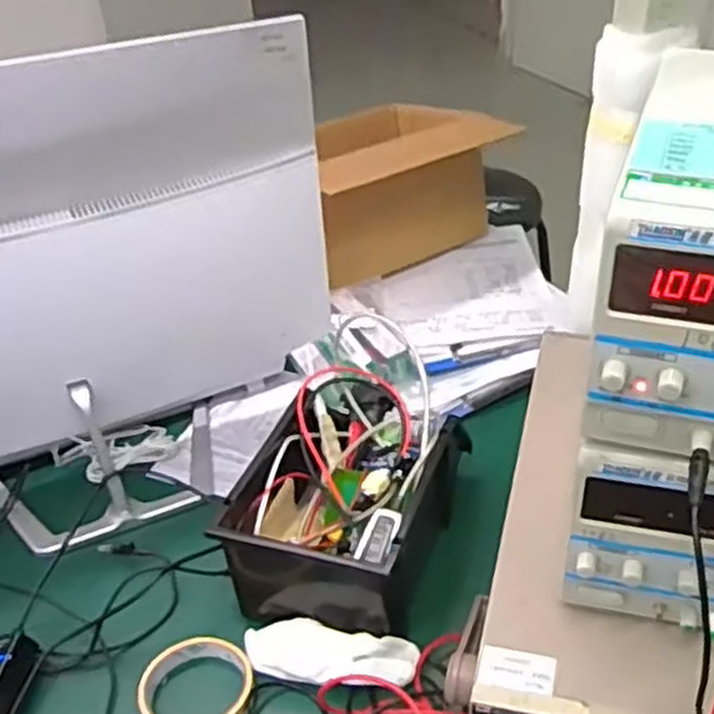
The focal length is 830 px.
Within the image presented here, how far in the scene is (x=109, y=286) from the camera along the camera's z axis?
88.3 cm

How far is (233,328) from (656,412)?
0.547 meters

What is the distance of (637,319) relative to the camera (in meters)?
0.425

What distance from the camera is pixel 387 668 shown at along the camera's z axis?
25.16 inches

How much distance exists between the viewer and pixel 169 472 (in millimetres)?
901

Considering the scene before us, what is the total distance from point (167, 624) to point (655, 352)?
50.3 cm

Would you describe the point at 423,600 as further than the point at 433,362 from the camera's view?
No

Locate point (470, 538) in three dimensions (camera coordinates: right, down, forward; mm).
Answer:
(113, 180, 796)

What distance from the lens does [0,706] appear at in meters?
0.653

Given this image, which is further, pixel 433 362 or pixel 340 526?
pixel 433 362

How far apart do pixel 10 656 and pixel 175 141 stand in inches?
18.53

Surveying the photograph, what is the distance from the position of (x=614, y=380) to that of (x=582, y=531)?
0.132 meters

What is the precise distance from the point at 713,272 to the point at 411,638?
41.9 cm

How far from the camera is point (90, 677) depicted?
69.1 cm

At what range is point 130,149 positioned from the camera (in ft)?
2.609

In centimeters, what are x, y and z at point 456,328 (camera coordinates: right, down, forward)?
(12.6, -3.3, 103.7)

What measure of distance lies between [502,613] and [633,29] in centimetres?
49.9

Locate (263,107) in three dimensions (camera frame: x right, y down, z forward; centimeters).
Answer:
(-8.2, -22.2, 79.5)

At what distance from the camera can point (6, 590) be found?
77.8cm

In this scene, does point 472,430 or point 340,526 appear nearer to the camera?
point 340,526

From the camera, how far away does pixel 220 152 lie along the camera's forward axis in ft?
2.672
